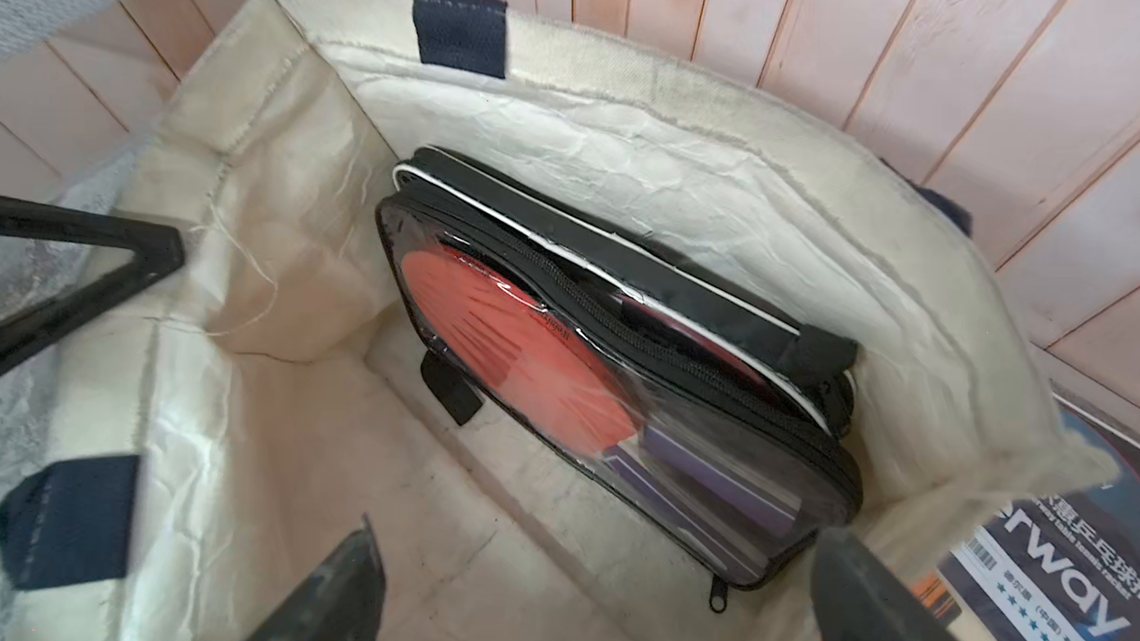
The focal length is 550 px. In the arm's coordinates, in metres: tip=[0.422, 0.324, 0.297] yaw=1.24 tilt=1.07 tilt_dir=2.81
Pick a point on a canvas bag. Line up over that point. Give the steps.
Canvas bag: at (258, 240)
Going straight down, the gripper lands at: (611, 633)
Offset right in the picture ≈ -0.157 m
Offset up in the picture ≈ 0.129 m
Picture right, in the arm's axes = (cos(yaw), sin(yaw)) = (cos(1.24), sin(1.24)) = (0.325, 0.946)
Picture up, in the arm's axes = (-sin(yaw), cos(yaw)) = (-0.946, 0.325)
Move = offset right · picture right + offset up · picture up = -0.157 · (0.325, 0.946) + 0.129 · (-0.946, 0.325) = (-0.173, -0.107) m
New position = tip + move = (0.422, 0.324) + (-0.173, -0.107) = (0.249, 0.217) m
Length of the move = √((-0.173)² + (-0.107)²) = 0.203 m
Lined up to begin with (within 0.02 m)? 0.203 ≥ 0.02, so no
